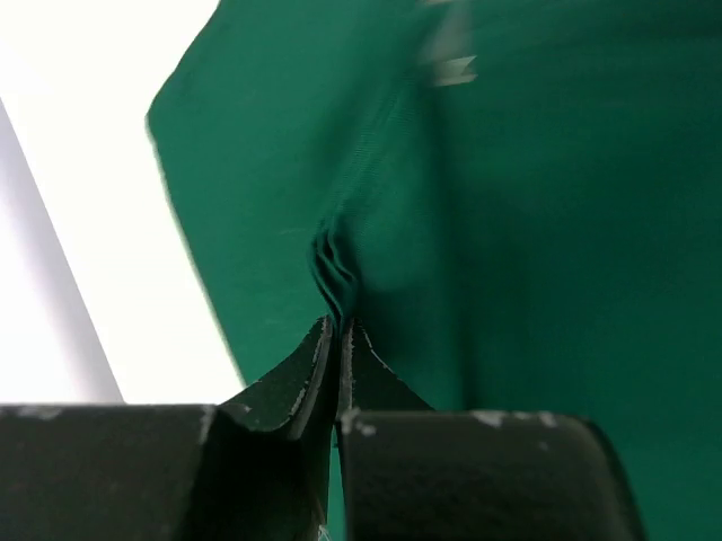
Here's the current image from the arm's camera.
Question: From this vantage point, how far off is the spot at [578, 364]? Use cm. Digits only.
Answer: 15

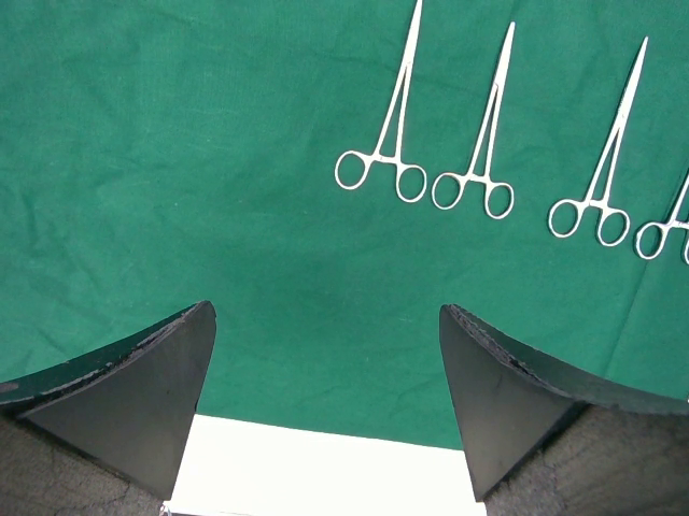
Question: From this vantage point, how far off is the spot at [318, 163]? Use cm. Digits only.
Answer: 31

